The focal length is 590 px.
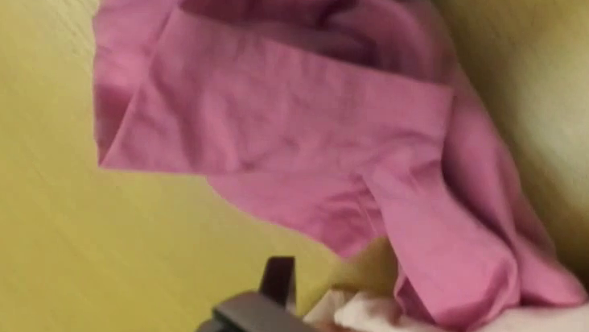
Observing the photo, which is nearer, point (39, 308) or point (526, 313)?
point (526, 313)

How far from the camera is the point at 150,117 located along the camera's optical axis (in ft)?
0.815

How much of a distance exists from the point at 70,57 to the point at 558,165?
28.4 centimetres

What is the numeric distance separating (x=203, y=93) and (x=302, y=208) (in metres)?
0.096

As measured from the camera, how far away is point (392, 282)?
34.9 cm

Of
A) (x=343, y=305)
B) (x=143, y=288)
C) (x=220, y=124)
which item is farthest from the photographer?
(x=143, y=288)

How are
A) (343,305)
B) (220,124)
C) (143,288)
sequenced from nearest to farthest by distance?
(220,124) → (343,305) → (143,288)

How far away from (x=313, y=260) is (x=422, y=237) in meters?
0.114

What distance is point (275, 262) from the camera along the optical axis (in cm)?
14.8

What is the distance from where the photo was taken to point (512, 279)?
0.848 ft

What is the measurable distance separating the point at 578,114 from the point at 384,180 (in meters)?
0.098

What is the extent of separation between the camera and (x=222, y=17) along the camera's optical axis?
0.249 m

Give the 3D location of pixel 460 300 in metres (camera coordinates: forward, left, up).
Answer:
(0.273, -0.079, -0.064)

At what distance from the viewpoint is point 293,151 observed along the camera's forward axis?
0.252m

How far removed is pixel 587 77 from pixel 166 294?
313mm

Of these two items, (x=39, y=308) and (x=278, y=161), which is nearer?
(x=278, y=161)

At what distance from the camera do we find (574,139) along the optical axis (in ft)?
0.891

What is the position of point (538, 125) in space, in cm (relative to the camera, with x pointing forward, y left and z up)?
(27.6, -11.7, 2.0)

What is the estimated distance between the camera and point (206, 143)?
0.836ft

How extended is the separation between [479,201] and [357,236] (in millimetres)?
74

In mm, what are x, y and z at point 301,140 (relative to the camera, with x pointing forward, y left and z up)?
(250, -3, 11)

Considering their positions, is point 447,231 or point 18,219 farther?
point 18,219

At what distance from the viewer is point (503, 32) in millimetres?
265
